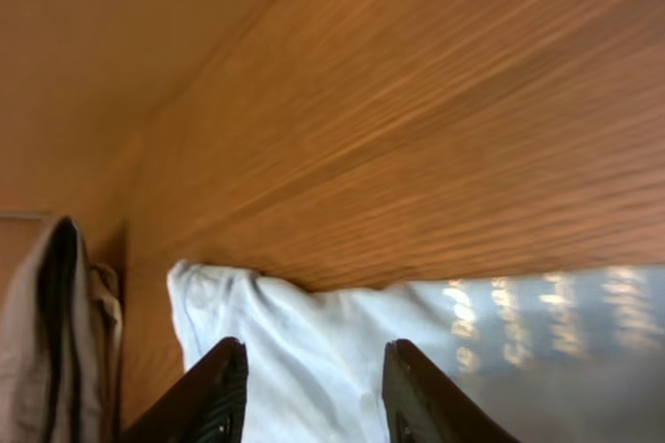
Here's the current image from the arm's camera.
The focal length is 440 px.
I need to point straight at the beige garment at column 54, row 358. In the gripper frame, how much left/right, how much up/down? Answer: Left 24.2 cm / down 22.9 cm
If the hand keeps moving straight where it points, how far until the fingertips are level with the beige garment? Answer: 23.2 cm
